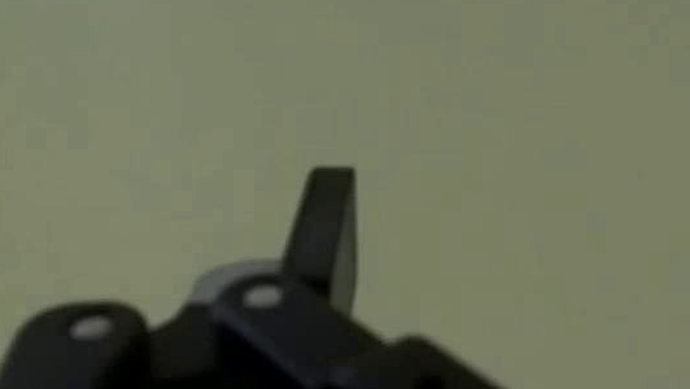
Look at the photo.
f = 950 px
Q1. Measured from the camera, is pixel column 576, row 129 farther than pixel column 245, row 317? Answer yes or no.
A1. Yes

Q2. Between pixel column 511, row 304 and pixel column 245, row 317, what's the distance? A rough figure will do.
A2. 206 mm

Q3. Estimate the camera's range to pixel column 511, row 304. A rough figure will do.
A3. 308 mm

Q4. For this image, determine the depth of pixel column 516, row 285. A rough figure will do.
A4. 310 mm

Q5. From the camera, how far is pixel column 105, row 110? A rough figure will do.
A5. 317 mm

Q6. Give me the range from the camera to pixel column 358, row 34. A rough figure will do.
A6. 331 mm

